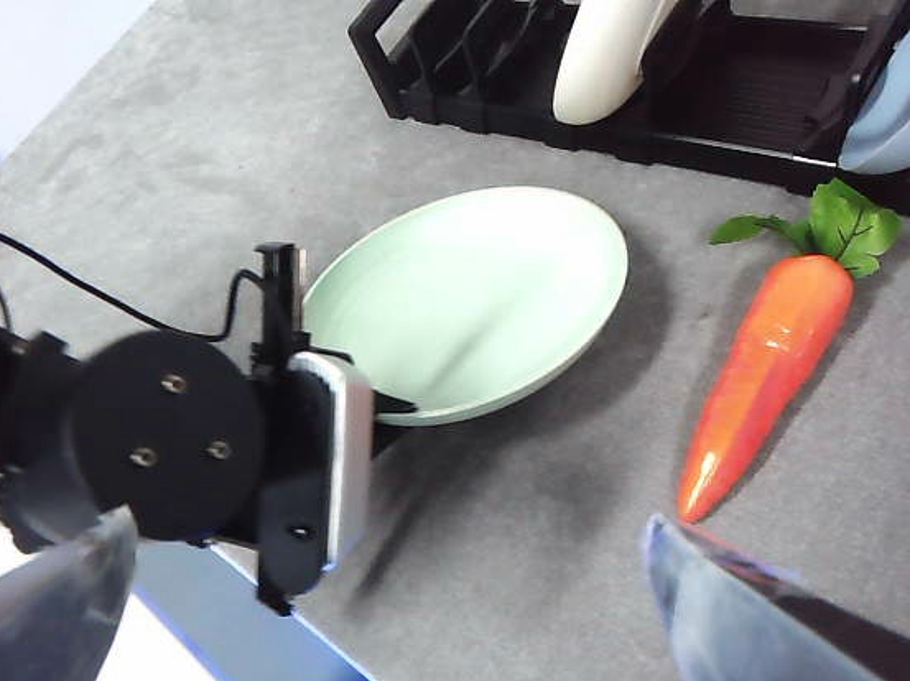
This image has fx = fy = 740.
- Is the left half of the image free of the part of the rack @ column 746, row 99?
= yes
- Which side of the frame, right or left, is free of the rack @ column 746, row 99?
= left
